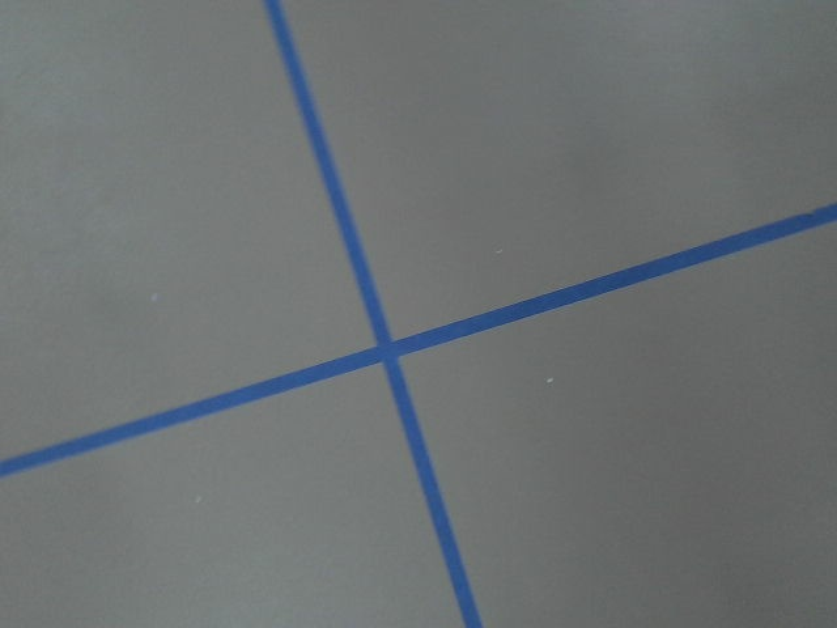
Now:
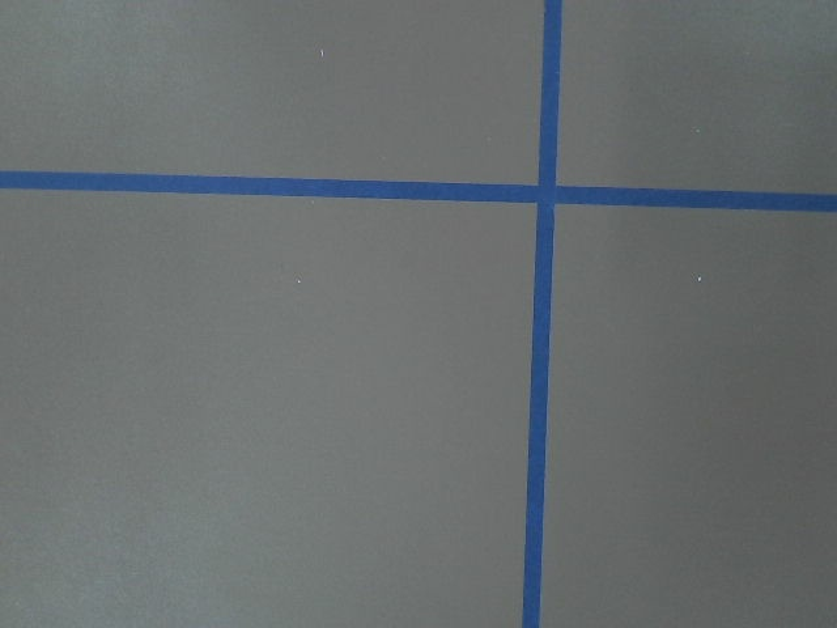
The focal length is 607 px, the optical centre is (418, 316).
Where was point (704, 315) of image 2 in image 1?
[565, 411]
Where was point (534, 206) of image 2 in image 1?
[380, 365]
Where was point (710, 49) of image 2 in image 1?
[484, 178]
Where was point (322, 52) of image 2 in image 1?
[156, 297]
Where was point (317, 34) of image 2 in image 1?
[147, 283]
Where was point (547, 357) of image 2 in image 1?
[438, 496]
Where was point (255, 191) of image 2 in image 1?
[137, 434]
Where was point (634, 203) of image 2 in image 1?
[466, 332]
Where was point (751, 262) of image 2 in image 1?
[589, 349]
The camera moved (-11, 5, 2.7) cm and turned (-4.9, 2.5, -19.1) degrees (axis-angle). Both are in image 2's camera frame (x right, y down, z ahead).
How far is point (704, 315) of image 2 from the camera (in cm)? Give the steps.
Match in image 1: (565, 411)
Lens distortion: small
With the camera's turn undone = (565, 411) rotated by (4.9, -2.5, 19.1) degrees = (506, 396)
Parallax in x = 506 - 704 = -198 px
Pixels from centre = 506 - 418 = 88 px
Depth = (focal length * move right - pixels from centre * move ahead) / parallax = (607 * (-11) - 88 * 2.7) / (-198) = (-6677 - 237.6) / (-198) = -6914.6 / (-198) = 34.9 cm
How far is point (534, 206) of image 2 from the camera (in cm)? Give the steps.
Match in image 1: (380, 365)
Lens distortion: small
With the camera's turn undone = (380, 365) rotated by (4.9, -2.5, 19.1) degrees = (349, 294)
Parallax in x = 349 - 534 = -185 px
Pixels from centre = 349 - 418 = -69 px
Depth = (focal length * move right - pixels from centre * move ahead) / parallax = (607 * (-11) - (-69) * 2.7) / (-185) = (-6677 - (-186.3)) / (-185) = -6490.7 / (-185) = 35.1 cm
